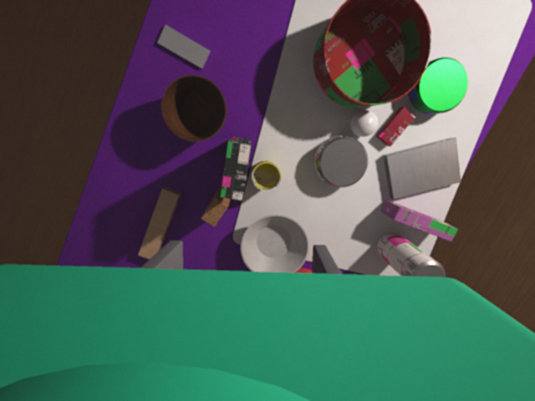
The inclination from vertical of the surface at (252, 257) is 41°.
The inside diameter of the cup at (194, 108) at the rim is 0.089 m.
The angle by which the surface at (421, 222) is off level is 0°.
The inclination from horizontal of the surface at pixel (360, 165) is 1°.
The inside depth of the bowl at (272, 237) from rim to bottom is 0.029 m.
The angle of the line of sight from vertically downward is 14°.
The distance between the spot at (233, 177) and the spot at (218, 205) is 0.102 m.
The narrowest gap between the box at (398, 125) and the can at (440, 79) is 0.013 m.
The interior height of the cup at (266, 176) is 0.042 m.
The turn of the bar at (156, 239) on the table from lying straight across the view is 67°.
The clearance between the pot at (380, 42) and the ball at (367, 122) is 0.005 m.
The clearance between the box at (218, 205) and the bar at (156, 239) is 0.050 m.
